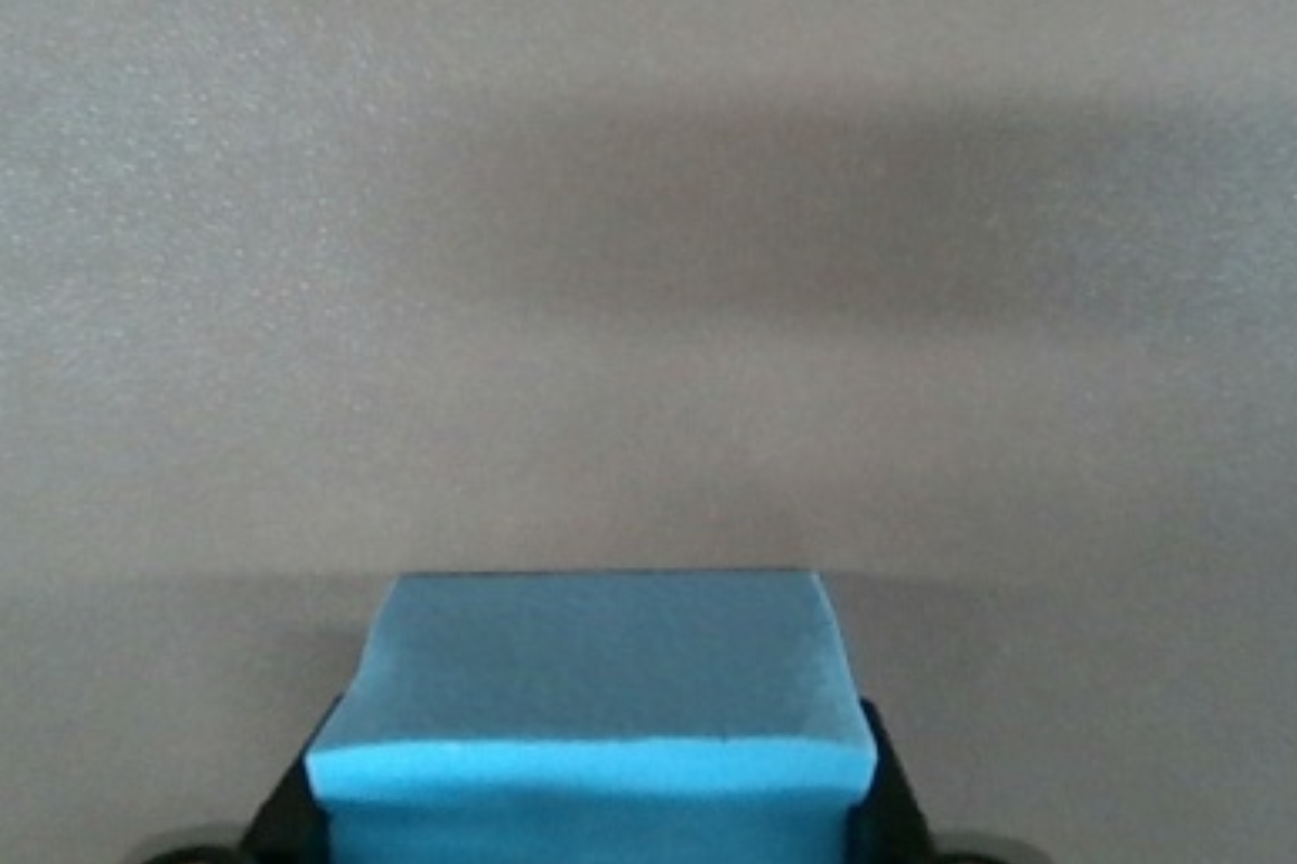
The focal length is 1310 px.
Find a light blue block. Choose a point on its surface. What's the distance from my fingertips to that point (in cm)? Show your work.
Where the fingertips would meet: at (604, 809), depth ≈ 16.4 cm
Light blue block: at (589, 781), depth ≈ 13.2 cm
Forward = object depth − fingertip depth = 13.2 − 16.4 = -3.2 cm
Right of the fingertips ≈ 0.1 cm
Down from the fingertips ≈ -1.5 cm
Straight-line distance = √(forward² + right² + down²) = √((-3.2)² + 0.1² + (-1.5)²) = 3.5 cm
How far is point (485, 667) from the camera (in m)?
0.15
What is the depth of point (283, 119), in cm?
17.7
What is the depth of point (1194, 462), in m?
0.19
